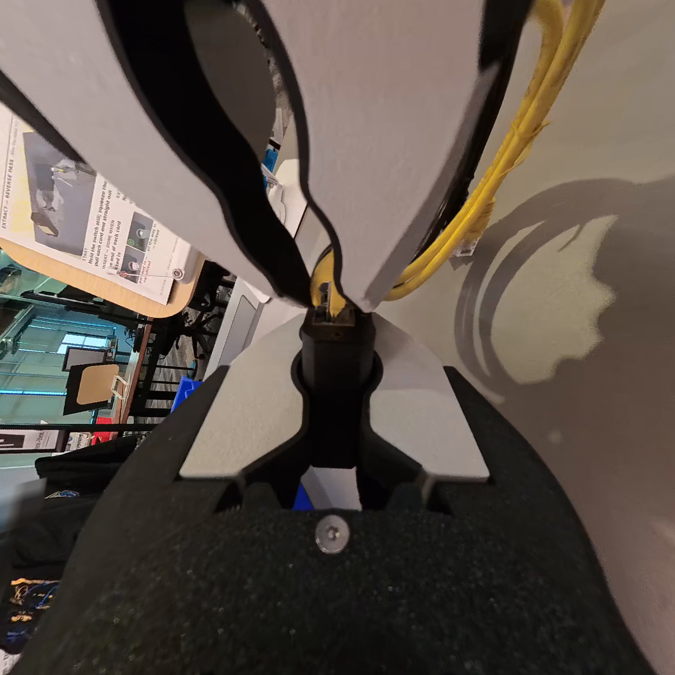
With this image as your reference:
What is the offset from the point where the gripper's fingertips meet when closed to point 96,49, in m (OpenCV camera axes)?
(-0.030, -0.028, -0.106)

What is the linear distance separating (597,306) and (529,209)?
0.236 feet

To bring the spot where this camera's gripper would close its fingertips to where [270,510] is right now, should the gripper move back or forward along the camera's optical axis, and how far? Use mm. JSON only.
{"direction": "back", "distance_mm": 90}

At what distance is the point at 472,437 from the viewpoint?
0.070m

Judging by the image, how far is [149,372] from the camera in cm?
231.9

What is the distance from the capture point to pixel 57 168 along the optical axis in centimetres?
31.8

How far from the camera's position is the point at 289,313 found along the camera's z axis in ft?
1.270

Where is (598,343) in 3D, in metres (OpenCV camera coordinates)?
(0.127, 0.003, 0.138)

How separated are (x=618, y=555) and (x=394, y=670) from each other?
149 mm

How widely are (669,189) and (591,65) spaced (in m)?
0.094

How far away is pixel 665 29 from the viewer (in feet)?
0.456

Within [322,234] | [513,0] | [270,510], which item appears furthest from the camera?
[322,234]

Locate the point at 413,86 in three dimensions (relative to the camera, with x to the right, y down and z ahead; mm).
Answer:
(9, -30, 34)

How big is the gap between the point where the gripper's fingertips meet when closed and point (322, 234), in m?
0.248

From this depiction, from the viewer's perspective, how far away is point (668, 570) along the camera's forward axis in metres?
0.110

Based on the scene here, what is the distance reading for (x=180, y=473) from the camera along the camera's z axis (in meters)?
0.062

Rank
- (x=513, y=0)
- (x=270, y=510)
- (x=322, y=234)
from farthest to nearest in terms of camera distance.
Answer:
(x=322, y=234) > (x=270, y=510) > (x=513, y=0)

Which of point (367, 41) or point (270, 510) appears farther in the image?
point (270, 510)

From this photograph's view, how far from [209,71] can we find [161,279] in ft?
1.178

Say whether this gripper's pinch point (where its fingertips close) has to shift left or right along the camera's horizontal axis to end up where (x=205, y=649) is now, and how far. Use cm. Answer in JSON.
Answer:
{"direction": "left", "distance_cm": 1.6}

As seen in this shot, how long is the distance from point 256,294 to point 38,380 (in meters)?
6.862

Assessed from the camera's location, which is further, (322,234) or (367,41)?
(322,234)

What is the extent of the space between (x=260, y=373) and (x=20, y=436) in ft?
3.561

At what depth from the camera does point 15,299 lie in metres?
4.587

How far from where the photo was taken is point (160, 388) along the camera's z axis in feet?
13.653

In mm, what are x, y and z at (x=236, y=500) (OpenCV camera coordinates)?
(-23, 37, 64)
